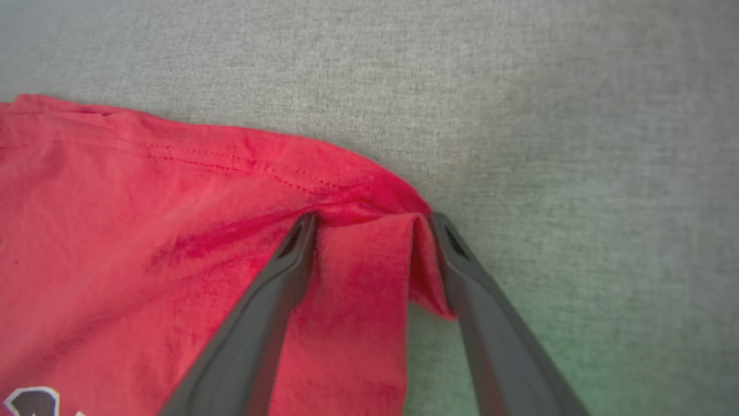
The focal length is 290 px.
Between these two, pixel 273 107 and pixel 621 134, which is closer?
pixel 621 134

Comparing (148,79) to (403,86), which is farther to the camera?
(148,79)

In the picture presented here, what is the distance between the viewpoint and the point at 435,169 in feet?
0.322

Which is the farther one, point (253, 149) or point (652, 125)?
point (253, 149)

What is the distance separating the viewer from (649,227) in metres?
0.079

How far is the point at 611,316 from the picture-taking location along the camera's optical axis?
0.082 meters

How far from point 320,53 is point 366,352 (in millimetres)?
112

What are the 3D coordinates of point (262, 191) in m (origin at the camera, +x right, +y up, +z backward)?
(-0.038, 0.005, -0.102)

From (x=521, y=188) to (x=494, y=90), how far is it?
0.112 feet

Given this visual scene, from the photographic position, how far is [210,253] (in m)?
0.107

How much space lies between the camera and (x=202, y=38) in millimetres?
129

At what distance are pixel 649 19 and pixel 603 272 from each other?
81 mm

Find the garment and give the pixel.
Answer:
(358, 271)

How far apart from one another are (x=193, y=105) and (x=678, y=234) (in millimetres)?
180

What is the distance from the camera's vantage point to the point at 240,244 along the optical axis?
0.347 feet

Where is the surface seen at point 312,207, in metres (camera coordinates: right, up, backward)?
(-0.019, -0.001, -0.100)

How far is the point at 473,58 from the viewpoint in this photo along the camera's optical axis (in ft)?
0.316

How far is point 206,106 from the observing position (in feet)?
0.392
